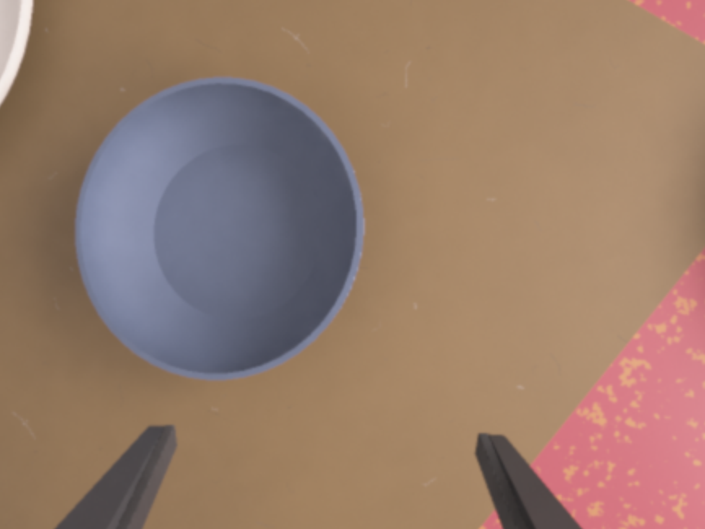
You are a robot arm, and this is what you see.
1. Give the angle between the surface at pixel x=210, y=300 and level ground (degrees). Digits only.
0
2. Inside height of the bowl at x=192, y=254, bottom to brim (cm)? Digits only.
2.2
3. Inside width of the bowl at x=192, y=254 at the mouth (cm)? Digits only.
9.7
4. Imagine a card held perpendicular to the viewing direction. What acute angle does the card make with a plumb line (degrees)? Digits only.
84
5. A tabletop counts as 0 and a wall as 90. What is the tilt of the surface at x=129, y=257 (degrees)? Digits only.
41
